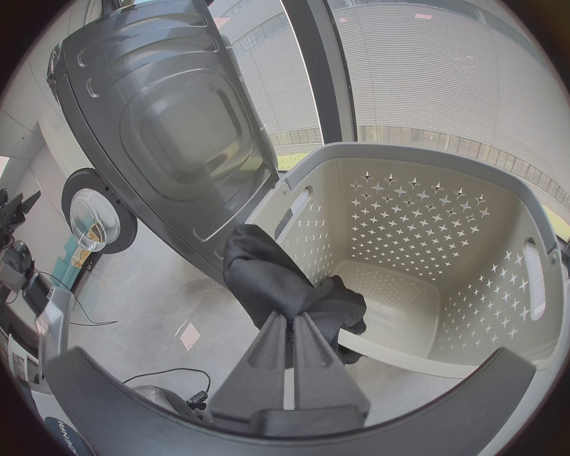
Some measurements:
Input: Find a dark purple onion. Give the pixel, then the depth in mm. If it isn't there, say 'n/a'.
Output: n/a
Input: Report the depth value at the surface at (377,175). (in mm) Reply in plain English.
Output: It's roughly 234 millimetres from the lens.
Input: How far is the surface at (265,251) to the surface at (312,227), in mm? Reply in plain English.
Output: approx 161 millimetres
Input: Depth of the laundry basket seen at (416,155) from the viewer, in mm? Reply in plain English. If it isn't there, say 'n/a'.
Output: Estimated at 173 millimetres.
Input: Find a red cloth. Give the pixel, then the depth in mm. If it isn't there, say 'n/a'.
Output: n/a
